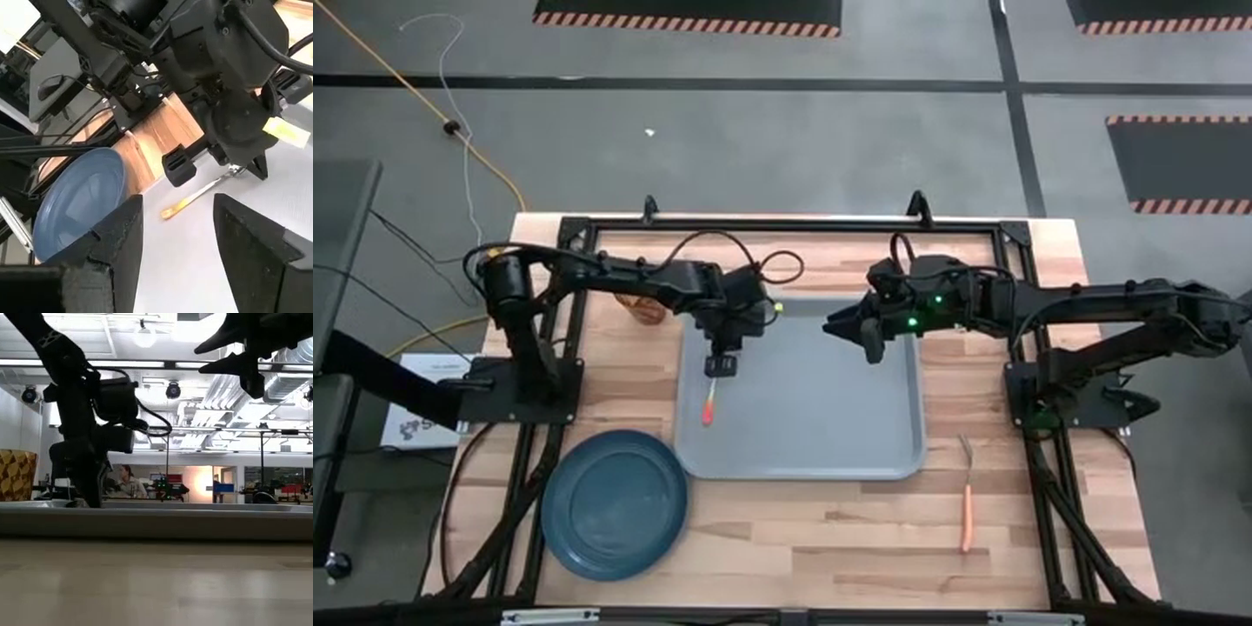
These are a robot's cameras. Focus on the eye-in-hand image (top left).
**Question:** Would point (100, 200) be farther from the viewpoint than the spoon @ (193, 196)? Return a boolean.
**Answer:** True

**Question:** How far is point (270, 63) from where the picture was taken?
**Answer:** The depth is 20.6 cm.

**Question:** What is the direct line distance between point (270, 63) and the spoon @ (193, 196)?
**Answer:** My estimate is 24.9 cm.

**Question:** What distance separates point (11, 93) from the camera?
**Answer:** The camera is 339.3 cm from point (11, 93).

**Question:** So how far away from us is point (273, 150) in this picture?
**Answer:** 38.1 cm, roughly.

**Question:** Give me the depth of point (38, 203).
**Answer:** Around 69.1 cm.

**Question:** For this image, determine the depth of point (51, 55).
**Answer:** 127.5 cm.

